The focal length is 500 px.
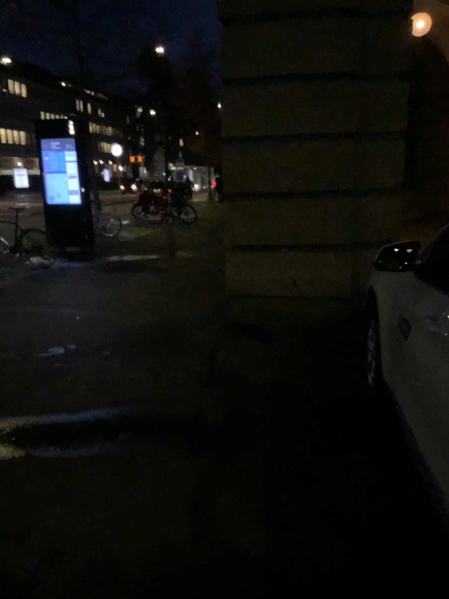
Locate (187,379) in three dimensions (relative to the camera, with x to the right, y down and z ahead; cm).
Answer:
(-27, 64, 372)

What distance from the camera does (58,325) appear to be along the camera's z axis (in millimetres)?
4879

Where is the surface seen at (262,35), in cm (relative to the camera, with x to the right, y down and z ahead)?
(34, -228, 443)

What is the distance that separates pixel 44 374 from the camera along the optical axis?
12.2 ft

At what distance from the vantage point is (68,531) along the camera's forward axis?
2.09 meters

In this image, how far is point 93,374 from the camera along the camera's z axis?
3756 millimetres

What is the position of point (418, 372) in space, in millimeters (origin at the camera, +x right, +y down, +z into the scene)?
(778, 315, 1999)

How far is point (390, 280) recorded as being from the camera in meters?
2.50

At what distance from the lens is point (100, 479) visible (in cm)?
245

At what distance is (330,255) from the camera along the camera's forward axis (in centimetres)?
486

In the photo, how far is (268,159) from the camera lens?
15.4 ft

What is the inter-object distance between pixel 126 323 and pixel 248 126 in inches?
87.2

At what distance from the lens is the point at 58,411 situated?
3.16m

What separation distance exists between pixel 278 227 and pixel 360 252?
0.83 metres
